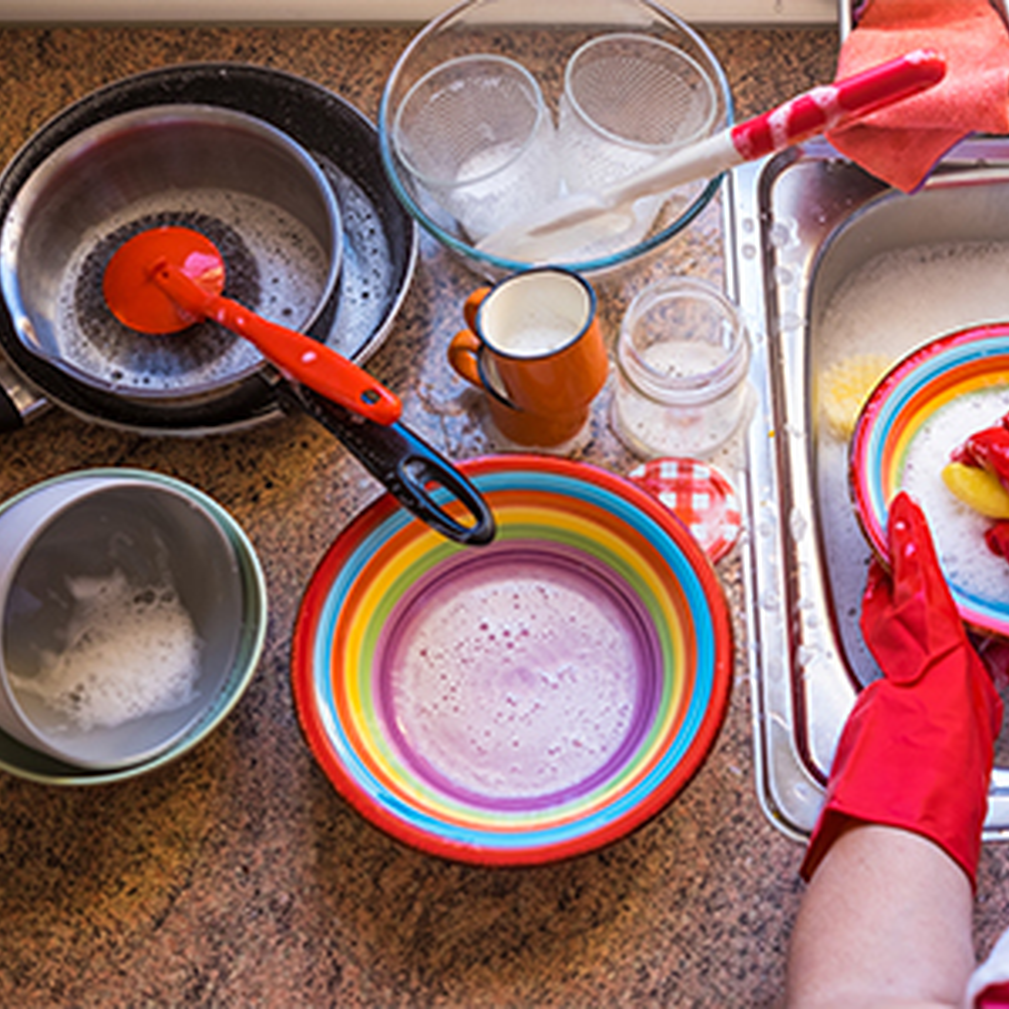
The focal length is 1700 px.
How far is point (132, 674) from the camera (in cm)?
81.4
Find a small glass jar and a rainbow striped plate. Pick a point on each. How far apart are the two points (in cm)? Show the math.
Small glass jar: at (681, 371), depth: about 92.2 cm
Rainbow striped plate: at (516, 667), depth: about 85.2 cm
Gap in the image plane: about 17.3 cm
Depth gap = 92.2 - 85.2 = 7.0 cm
Total distance = sqrt(gap in the image plane^2 + depth gap^2) = sqrt(17.3^2 + 7.0^2) = 18.7 cm
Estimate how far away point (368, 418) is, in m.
0.808
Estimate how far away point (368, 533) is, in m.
0.819
